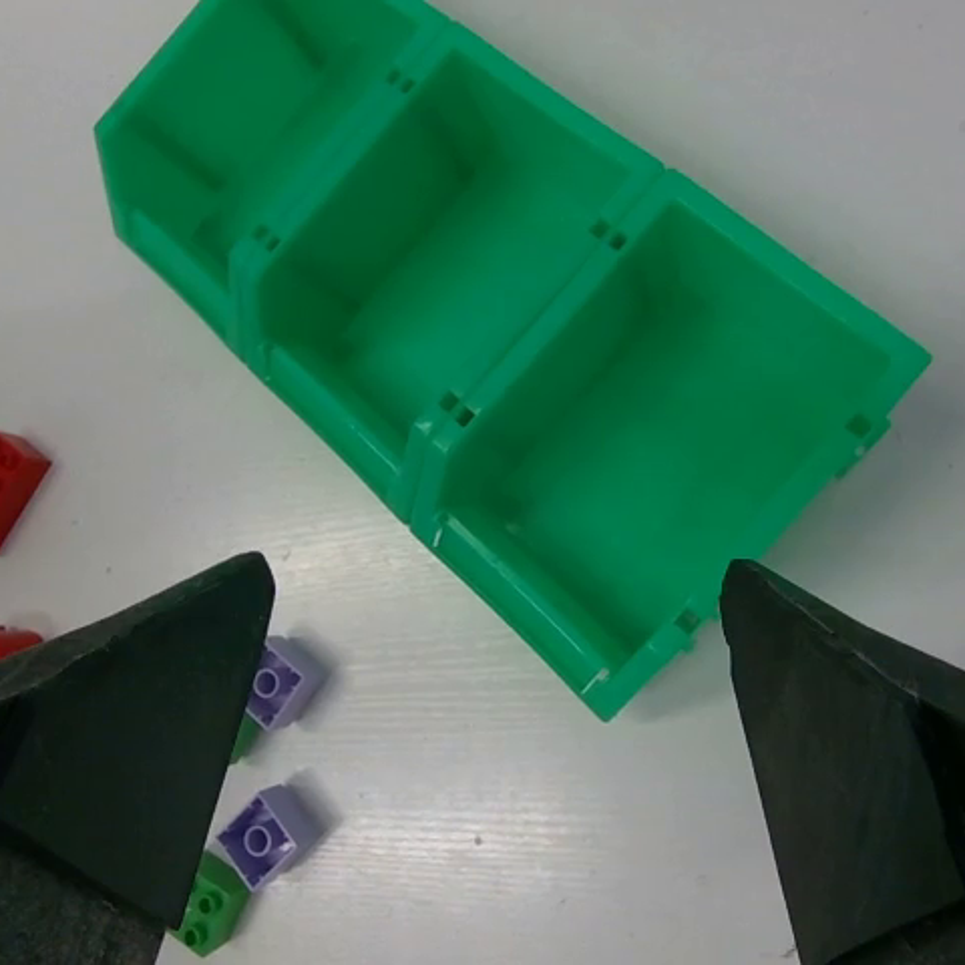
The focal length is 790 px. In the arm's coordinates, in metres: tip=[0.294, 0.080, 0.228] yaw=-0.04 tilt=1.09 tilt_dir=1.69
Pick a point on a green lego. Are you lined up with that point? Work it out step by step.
Green lego: pixel (216, 903)
Where the gripper would land, going straight down: (648, 611)
Error right in the image ≈ -0.200 m
Error up in the image ≈ -0.133 m
Image right, in the arm's axes = (cos(yaw), sin(yaw)) = (cos(-0.04), sin(-0.04)) = (0.999, -0.040)
Image up, in the arm's axes = (-sin(yaw), cos(yaw)) = (0.040, 0.999)
Move = error right · image right + error up · image up = -0.200 · (0.999, -0.040) + (-0.133) · (0.040, 0.999) = (-0.205, -0.125) m
Goal = tip + move = (0.294, 0.080) + (-0.205, -0.125) = (0.089, -0.045) m
Length of the move = √((-0.205)² + (-0.125)²) = 0.240 m
Lined up (within 0.02 m)? 0.240 ≥ 0.02, so no
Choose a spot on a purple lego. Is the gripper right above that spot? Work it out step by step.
Purple lego: pixel (274, 829)
Where the gripper would land, going straight down: (648, 611)
Error right in the image ≈ -0.172 m
Error up in the image ≈ -0.099 m
Image right, in the arm's axes = (cos(yaw), sin(yaw)) = (cos(-0.04), sin(-0.04)) = (0.999, -0.040)
Image up, in the arm's axes = (-sin(yaw), cos(yaw)) = (0.040, 0.999)
Move = error right · image right + error up · image up = -0.172 · (0.999, -0.040) + (-0.099) · (0.040, 0.999) = (-0.176, -0.092) m
Goal = tip + move = (0.294, 0.080) + (-0.176, -0.092) = (0.118, -0.012) m
Length of the move = √((-0.176)² + (-0.092)²) = 0.199 m
Lined up (within 0.02 m)? 0.199 ≥ 0.02, so no
